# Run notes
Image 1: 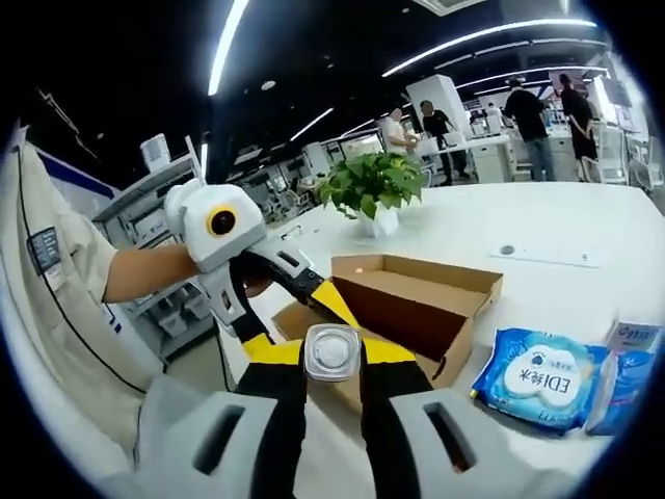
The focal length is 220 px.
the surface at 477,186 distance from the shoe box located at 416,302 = 0.88 m
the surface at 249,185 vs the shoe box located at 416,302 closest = The shoe box located at 416,302
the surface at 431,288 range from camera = 0.37 m
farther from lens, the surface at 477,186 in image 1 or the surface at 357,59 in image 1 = The surface at 357,59 in image 1
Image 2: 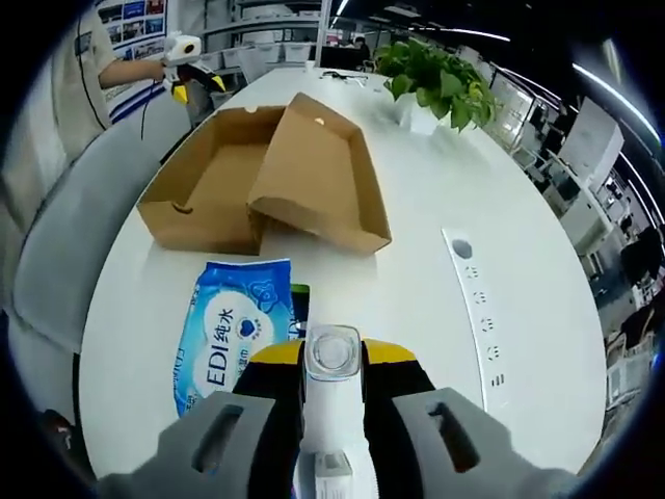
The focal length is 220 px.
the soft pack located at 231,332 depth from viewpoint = 0.17 m
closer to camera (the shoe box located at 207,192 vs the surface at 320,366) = The surface at 320,366
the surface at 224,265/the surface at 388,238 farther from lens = The surface at 388,238
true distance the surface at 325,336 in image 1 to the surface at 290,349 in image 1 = 0.02 m
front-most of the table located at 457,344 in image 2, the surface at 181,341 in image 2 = The surface at 181,341 in image 2
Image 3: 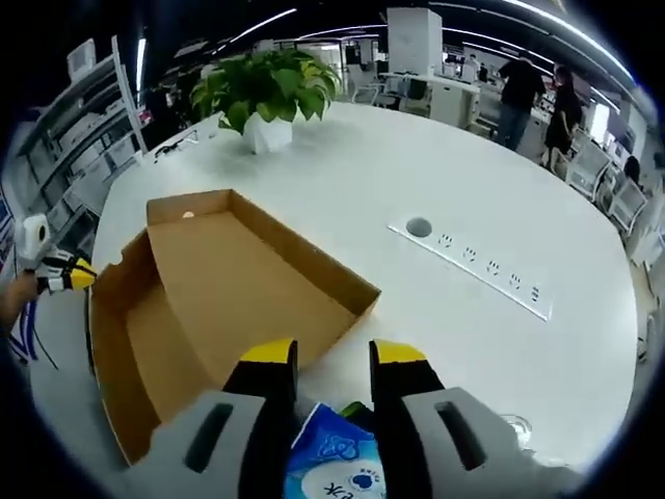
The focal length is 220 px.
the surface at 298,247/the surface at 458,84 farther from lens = The surface at 458,84
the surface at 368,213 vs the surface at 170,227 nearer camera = The surface at 170,227
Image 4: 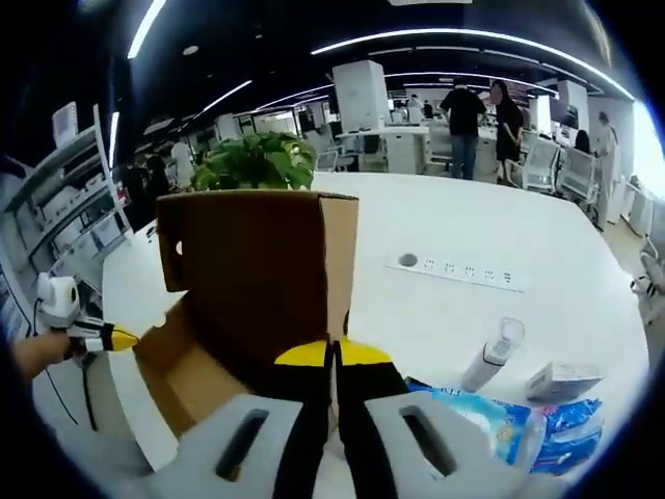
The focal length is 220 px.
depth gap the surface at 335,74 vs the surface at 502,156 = 2.49 m
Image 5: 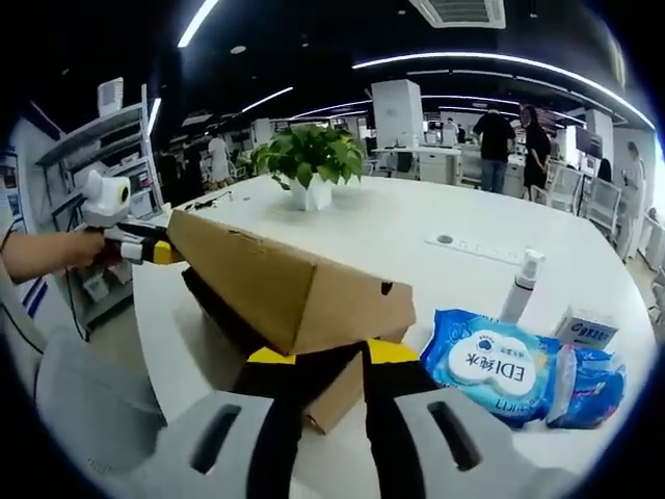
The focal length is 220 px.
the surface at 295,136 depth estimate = 0.57 m
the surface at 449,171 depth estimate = 2.67 m
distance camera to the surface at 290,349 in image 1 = 0.10 m
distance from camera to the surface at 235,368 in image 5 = 0.23 m
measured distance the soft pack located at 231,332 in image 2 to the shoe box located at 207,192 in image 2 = 0.25 m
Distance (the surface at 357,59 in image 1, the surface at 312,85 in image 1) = 0.99 m
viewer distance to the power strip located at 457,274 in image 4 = 0.36 m
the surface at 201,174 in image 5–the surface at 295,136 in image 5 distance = 5.19 m
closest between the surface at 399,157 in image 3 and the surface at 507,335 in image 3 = The surface at 507,335 in image 3
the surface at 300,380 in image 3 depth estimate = 0.19 m
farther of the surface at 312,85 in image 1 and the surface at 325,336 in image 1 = The surface at 312,85 in image 1
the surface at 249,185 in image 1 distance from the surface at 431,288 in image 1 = 6.01 m
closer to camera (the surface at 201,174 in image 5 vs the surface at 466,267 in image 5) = The surface at 466,267 in image 5
